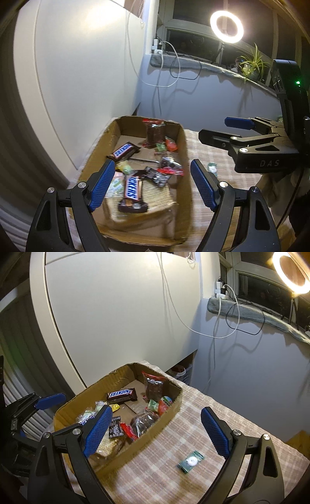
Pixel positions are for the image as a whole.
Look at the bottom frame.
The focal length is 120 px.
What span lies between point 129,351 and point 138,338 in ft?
0.17

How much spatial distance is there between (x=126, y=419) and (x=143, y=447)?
0.07 meters

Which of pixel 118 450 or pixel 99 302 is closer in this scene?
pixel 118 450

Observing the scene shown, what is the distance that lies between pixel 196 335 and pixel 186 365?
22.9 cm

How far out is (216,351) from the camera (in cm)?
60.7

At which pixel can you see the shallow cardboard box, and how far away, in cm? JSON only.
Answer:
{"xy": [124, 376], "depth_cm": 31.4}

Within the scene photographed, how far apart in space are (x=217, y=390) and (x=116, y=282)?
31.52 inches

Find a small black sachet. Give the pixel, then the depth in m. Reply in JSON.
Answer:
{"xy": [115, 427], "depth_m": 0.189}

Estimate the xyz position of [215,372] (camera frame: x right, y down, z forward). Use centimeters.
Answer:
(37.2, -1.4, 67.9)

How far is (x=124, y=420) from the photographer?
244 mm

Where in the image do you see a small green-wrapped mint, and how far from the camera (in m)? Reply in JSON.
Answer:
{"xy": [191, 462], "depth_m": 0.163}

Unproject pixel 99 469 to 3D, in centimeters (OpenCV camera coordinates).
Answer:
(-8.0, 13.5, 11.6)

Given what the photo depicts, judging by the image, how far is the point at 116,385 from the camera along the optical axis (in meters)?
0.30

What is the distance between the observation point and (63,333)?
0.673 ft

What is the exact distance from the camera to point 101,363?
0.32 meters

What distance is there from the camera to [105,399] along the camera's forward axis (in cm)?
28.6

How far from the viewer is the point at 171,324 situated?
17.68 inches

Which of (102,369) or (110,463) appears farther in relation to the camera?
(102,369)

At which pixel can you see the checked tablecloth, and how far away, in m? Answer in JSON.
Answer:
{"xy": [194, 426], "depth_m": 0.221}

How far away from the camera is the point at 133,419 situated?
7.99 inches

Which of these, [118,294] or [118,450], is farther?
[118,294]
